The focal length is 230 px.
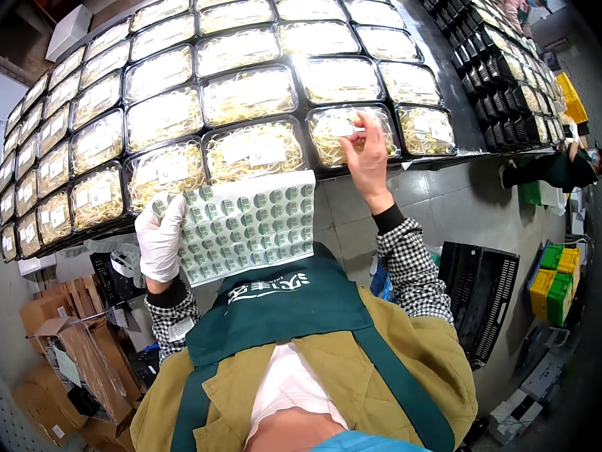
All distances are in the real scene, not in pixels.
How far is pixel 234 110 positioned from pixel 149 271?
31.3 centimetres

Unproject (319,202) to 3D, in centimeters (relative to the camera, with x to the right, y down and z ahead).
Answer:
(12.3, -15.2, 150.3)

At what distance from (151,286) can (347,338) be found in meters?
0.26

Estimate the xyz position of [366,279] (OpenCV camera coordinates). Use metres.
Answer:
(0.464, 0.371, 1.569)

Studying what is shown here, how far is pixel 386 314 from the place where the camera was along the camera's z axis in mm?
320

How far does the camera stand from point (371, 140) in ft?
1.14

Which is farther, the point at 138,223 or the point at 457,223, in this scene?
the point at 457,223

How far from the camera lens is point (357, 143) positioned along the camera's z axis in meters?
0.41

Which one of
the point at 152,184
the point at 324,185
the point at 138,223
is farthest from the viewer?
the point at 324,185

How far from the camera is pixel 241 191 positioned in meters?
0.27

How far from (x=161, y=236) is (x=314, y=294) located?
21.8 cm

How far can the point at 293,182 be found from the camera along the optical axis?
28.8 centimetres

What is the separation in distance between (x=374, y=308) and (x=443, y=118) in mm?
459

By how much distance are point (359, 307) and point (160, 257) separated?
265 mm

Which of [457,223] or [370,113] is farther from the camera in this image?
[457,223]

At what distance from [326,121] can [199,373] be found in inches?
17.55

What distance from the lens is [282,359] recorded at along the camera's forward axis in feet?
0.74

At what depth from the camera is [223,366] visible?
0.21 meters

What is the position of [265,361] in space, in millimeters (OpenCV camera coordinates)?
(-36, 145, 218)

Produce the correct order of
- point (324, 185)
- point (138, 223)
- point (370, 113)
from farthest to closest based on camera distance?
1. point (324, 185)
2. point (370, 113)
3. point (138, 223)

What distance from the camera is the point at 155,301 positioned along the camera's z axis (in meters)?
0.28

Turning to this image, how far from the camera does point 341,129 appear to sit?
1.333 ft
